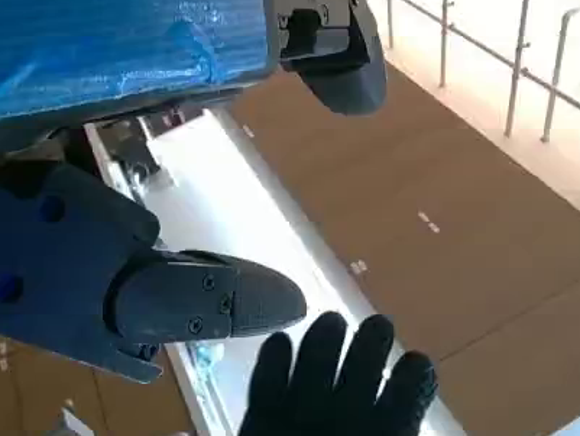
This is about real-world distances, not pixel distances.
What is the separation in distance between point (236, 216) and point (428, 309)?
3.235 ft

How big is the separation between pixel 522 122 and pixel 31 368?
2551 mm

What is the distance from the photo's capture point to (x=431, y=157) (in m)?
2.563

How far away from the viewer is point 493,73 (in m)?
3.185

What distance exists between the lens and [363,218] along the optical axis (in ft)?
7.835

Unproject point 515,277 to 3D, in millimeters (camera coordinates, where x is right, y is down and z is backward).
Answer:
(822, 214, -2103)

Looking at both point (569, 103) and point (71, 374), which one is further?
point (569, 103)

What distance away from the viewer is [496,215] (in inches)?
90.81

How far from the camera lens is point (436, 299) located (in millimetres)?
2097

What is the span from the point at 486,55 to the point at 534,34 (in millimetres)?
330

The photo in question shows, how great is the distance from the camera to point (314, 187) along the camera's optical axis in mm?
2540

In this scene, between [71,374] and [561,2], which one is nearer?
[71,374]

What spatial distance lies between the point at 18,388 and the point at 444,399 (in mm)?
1389

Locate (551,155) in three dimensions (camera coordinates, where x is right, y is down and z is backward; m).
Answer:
(1.277, -0.305, -2.775)

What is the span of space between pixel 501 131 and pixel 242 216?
4.712ft

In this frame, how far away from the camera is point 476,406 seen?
182.7 cm

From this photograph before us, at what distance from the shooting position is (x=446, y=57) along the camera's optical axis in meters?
3.361

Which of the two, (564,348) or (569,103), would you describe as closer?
(564,348)

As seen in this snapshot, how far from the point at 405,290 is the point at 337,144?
85.6 cm

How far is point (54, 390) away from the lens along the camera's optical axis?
1.859 meters

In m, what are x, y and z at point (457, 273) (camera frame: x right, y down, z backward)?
(0.626, 0.203, -2.152)
